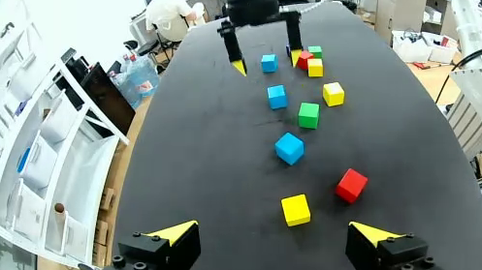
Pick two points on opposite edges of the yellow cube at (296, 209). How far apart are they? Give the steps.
Physical size ≈ 3.1 cm
Edge pixels: (284, 213), (308, 207)
Apparent size = sqrt((308 - 284)^2 + (213 - 207)^2) = 25 px
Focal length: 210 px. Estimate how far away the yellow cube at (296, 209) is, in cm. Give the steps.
Distance = focal length * physical size / apparent size = 210 * 3.1 / 25 = 26.0 cm
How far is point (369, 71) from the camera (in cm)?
40.8
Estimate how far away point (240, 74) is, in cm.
46.5
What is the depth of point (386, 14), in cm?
151.3
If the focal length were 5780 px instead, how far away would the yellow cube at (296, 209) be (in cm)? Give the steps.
Distance = focal length * physical size / apparent size = 5780 * 3.1 / 25 = 716.7 cm
